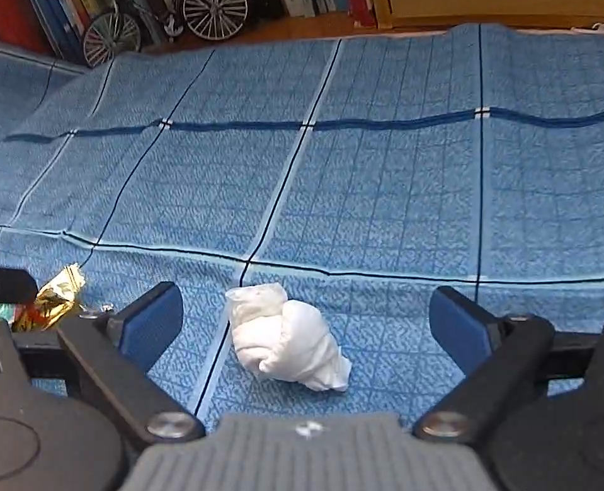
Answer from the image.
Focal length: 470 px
Prompt: Please estimate how far the blue checked cloth located at <441, 166> lies from the crumpled white paper tissue located at <286, 336>.
Response: 0.12 metres

Prompt: Range to the crumpled white paper tissue located at <286, 336>?
Response: 0.18 metres

Prompt: Depth reading at the small model bicycle located at <167, 5>?
Response: 0.39 metres

